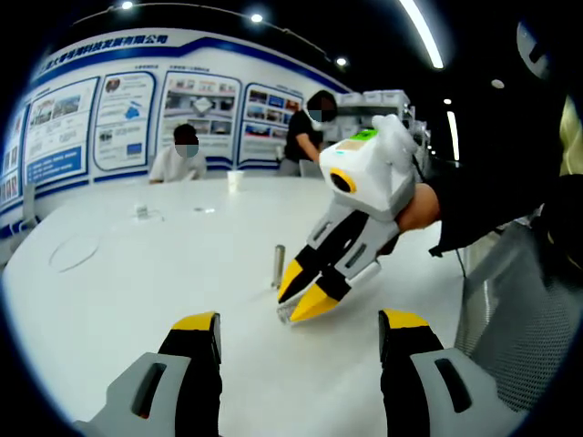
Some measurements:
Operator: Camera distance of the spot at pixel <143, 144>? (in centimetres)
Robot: 142.4 centimetres
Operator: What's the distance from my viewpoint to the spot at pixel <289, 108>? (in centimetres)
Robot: 246.3 centimetres
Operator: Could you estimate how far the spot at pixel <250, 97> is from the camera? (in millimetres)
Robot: 2039 millimetres
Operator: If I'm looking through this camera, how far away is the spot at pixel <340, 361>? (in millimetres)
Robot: 141 millimetres
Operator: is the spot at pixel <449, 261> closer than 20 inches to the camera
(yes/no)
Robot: yes
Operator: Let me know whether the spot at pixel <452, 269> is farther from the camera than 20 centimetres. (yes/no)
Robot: yes
